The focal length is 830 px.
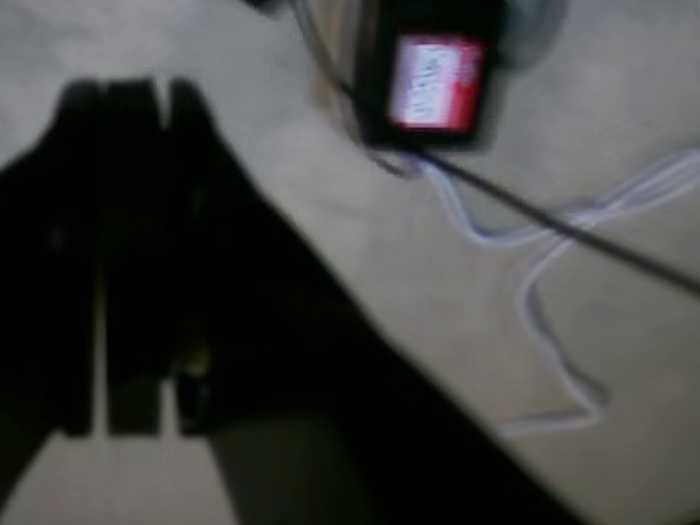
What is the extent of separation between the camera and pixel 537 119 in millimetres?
746

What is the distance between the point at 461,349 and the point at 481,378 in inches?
1.67

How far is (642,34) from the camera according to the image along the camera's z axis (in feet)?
2.344

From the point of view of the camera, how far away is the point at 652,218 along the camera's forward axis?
32.07 inches

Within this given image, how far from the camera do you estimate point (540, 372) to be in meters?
0.907

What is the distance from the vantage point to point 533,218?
801 mm

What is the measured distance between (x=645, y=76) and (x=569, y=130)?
0.068 metres

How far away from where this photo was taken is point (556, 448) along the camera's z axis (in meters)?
0.965

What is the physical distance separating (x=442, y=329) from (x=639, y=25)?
32.2 centimetres

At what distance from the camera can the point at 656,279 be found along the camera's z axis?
2.788ft

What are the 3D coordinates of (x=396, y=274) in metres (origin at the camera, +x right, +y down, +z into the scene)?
(0.038, 0.010, 0.817)

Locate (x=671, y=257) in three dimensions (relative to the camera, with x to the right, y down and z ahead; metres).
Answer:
(0.274, -0.008, 0.840)

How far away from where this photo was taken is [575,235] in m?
0.819

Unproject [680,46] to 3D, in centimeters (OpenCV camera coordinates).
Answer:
(25.0, -17.2, 72.5)

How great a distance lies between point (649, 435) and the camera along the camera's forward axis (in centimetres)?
96.2
